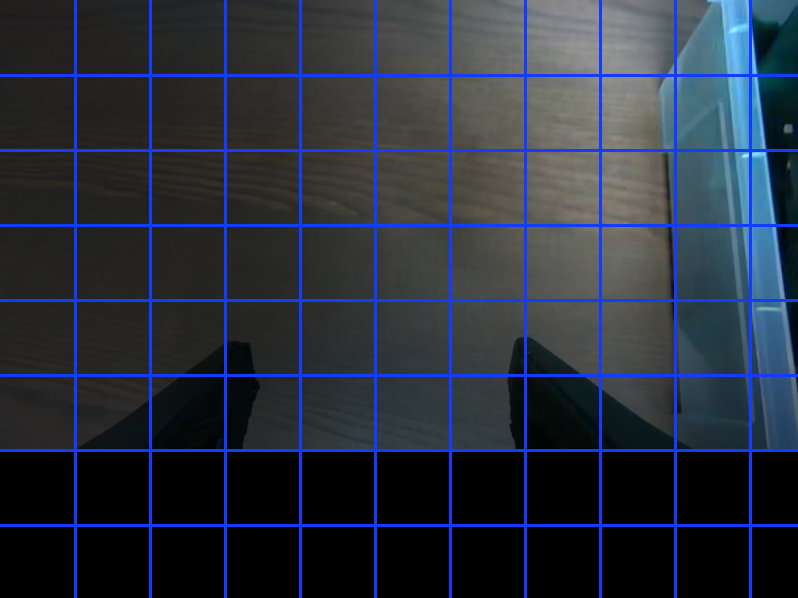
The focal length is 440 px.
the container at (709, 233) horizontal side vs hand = Right
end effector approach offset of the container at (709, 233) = 16.8 centimeters
